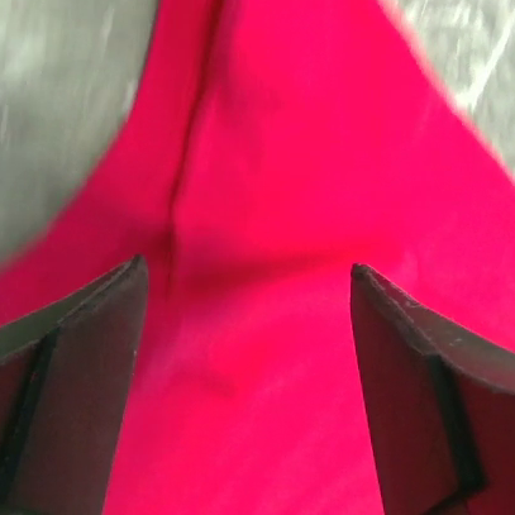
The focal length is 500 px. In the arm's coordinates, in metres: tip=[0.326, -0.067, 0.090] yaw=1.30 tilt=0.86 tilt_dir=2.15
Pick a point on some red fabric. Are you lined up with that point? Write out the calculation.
Red fabric: pixel (287, 151)
Going straight down, the gripper lands at: (149, 219)
Offset right in the picture ≈ 0.066 m
Offset up in the picture ≈ 0.024 m
Picture right, in the arm's axes = (cos(yaw), sin(yaw)) = (cos(1.30), sin(1.30)) = (0.267, 0.964)
Picture up, in the arm's axes = (-sin(yaw), cos(yaw)) = (-0.964, 0.267)
Move = offset right × picture right + offset up × picture up = 0.066 × (0.267, 0.964) + 0.024 × (-0.964, 0.267) = (-0.006, 0.070) m
New position = tip + move = (0.326, -0.067) + (-0.006, 0.070) = (0.320, 0.003) m
Length of the move = √((-0.006)² + 0.070²) = 0.070 m
Lined up (within 0.02 m)? 0.070 ≥ 0.02, so no
